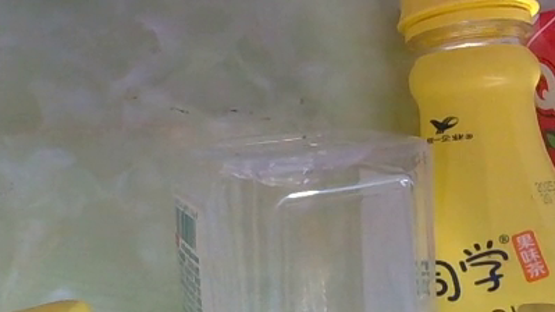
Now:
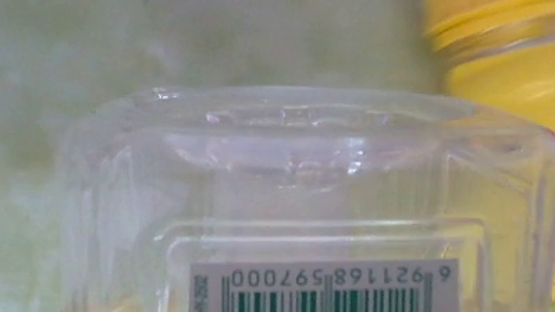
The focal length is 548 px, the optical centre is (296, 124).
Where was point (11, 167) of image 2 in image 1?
out of view
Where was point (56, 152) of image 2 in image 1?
[46, 120]
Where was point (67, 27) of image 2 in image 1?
out of view
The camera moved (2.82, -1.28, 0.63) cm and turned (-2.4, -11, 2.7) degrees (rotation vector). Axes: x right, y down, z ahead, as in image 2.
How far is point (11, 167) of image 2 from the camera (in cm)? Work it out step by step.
Same point in image 1: out of view, so can't triangulate
Depth by eye ≈ 14.8 cm
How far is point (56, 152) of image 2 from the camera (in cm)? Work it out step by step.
Same point in image 1: (46, 120)
Lens distortion: small
Without the rotation = (46, 120) rotated by (2.4, 11, -2.7) degrees = (164, 107)
Shift in x = 164 − 56 = 108 px
Pixels from centre = 164 − 296 = -132 px
Depth = (focal length × move right − pixels from centre × move ahead) ÷ shift = (548 × 2.82 − (-132) × 0.63) ÷ 108 = (1545.36 − (-83.16)) ÷ 108 = 1628.52 ÷ 108 = 15.1 cm
